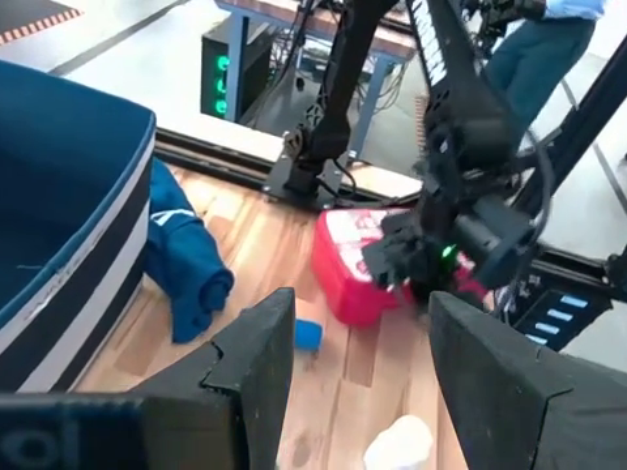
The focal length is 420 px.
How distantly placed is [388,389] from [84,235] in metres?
0.403

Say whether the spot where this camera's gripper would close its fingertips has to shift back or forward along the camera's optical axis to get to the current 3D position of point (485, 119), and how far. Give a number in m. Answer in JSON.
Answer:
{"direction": "forward", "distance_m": 0.275}

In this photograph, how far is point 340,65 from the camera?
57.0 cm

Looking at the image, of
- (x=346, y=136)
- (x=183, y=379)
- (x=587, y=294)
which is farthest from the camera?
(x=587, y=294)

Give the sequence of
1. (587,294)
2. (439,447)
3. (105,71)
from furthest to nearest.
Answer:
(105,71) → (587,294) → (439,447)

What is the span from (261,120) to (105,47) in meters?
1.451

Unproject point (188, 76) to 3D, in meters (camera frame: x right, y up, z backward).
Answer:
(-0.832, 1.063, -2.865)

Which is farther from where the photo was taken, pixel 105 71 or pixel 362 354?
pixel 105 71

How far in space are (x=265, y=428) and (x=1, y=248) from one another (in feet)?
2.035

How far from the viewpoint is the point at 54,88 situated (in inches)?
17.08

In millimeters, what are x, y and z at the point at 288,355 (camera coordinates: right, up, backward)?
(-6, -27, -96)

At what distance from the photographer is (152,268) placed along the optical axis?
56.5 centimetres

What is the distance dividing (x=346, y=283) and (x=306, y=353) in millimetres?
106

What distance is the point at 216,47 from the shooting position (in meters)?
2.066

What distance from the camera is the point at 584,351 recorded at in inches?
81.82

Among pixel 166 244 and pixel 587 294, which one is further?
pixel 587 294

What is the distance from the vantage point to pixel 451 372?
0.293 ft

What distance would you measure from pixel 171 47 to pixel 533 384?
3513 mm

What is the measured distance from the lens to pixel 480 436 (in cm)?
7.7

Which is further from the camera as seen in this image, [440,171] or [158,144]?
[158,144]

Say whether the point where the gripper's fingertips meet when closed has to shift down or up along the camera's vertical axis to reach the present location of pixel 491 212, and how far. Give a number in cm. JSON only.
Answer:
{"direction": "up", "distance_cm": 4.2}

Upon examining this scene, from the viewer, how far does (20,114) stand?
1.510 ft

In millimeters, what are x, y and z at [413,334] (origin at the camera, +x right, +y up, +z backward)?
(146, -146, -611)

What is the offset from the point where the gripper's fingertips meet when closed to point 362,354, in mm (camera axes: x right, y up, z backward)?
(53, -142, -462)

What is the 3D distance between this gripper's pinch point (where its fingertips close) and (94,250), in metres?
0.302

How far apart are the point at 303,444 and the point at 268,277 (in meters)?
0.244

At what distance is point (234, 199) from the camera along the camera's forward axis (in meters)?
0.748
